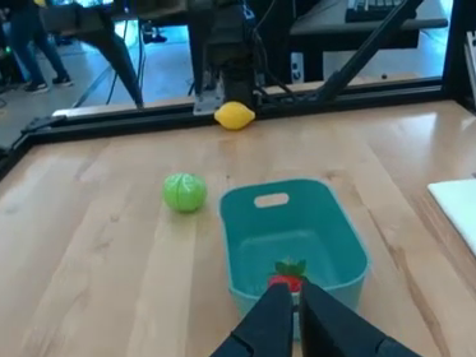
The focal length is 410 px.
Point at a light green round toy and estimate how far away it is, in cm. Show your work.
Position in the image: (184, 185)
Edges: (162, 193), (206, 193)
Apparent size = 206 - 162 = 44 px
Physical size: about 4.7 cm
Depth = focal length * physical size / apparent size = 410 * 4.7 / 44 = 43.8 cm
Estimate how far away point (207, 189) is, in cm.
46.4
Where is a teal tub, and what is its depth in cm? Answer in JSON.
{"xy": [286, 222], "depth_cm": 40.5}
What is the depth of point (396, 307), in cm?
32.4
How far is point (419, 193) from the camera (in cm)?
45.8
